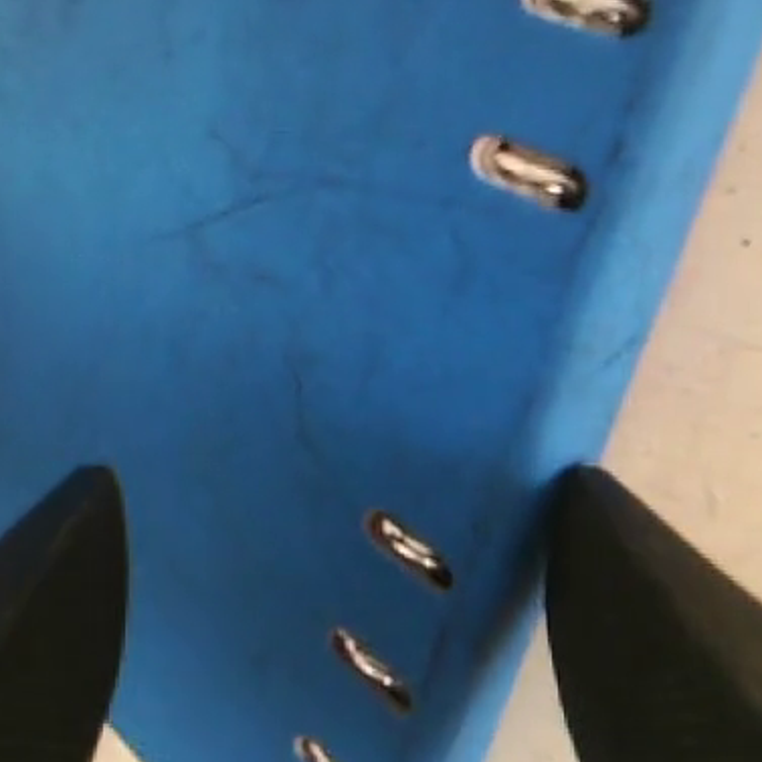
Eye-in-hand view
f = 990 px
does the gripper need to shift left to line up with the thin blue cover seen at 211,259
Yes.
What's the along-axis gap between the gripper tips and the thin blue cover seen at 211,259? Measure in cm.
Roughly 2.8 centimetres.
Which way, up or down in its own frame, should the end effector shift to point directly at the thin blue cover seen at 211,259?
Up.
